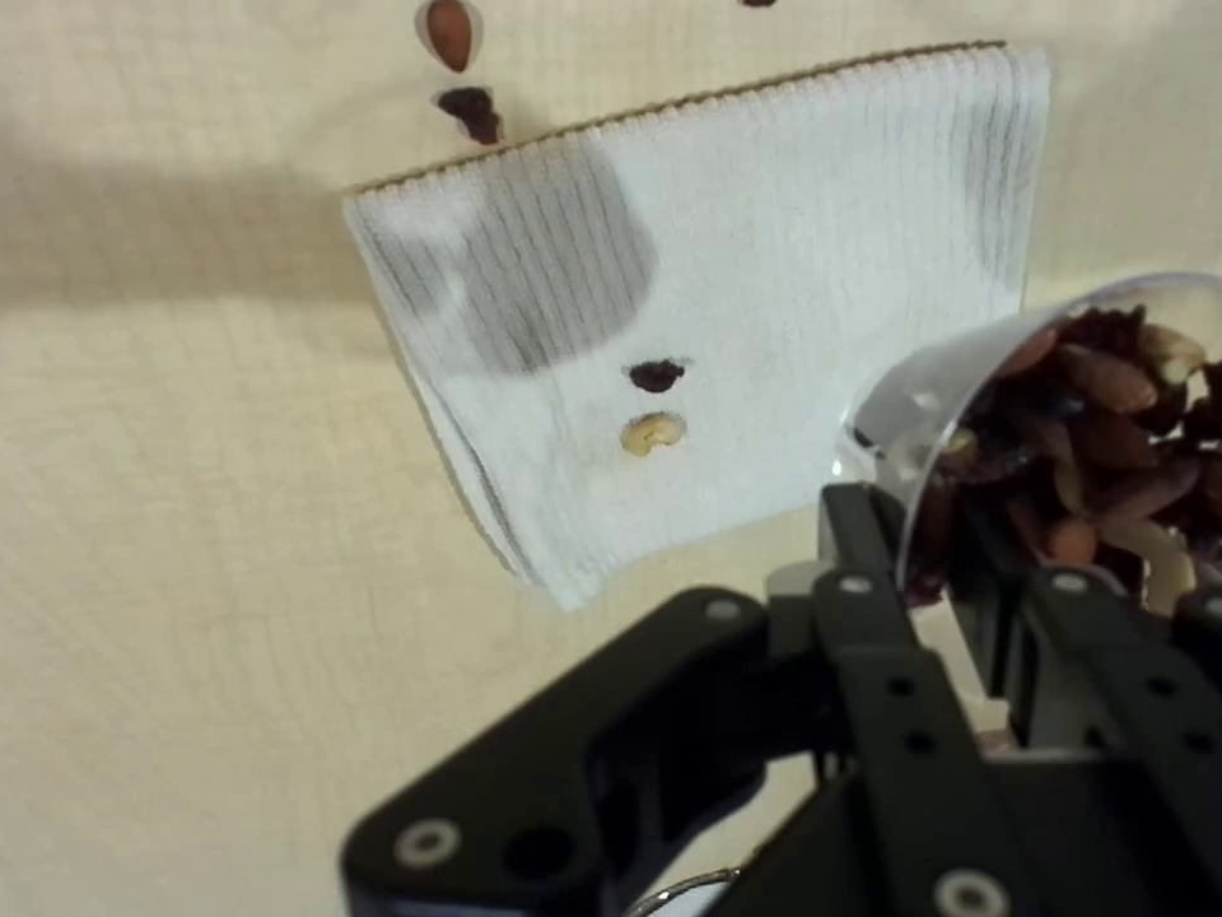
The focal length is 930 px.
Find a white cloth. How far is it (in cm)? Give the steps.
Pixel: (806, 279)
Endpoints: (425, 416), (1035, 180)
Apparent size = √((1035 − 425)² + (416 − 180)²) = 654 px
Physical size ≈ 23.3 cm
Depth = focal length × physical size ÷ apparent size = 930 × 23.3 ÷ 654 = 33.1 cm
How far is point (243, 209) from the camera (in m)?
0.28
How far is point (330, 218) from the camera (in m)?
0.29
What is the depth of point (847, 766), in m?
0.10
